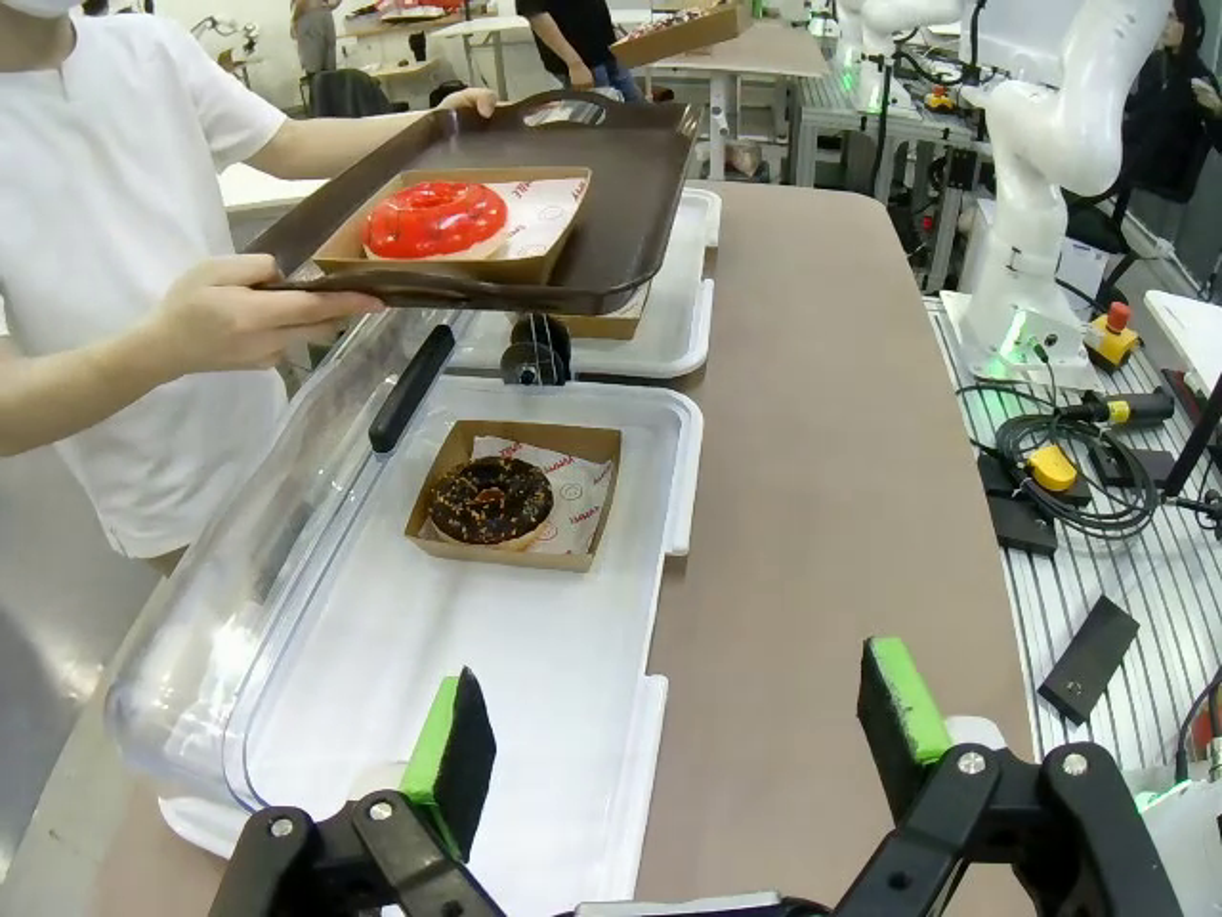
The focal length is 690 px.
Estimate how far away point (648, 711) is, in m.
0.386
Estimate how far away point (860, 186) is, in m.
2.700
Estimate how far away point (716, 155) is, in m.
2.105
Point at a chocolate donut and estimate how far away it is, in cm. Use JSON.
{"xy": [493, 501], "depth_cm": 51.1}
